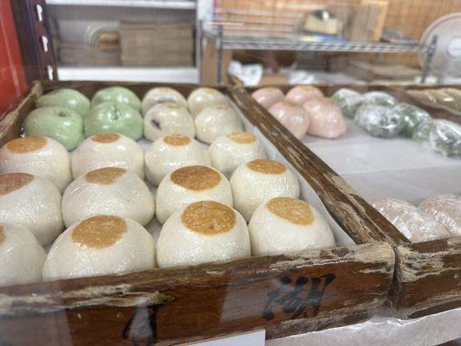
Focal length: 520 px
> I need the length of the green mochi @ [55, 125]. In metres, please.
0.068
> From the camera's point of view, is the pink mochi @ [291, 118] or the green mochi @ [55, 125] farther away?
pink mochi
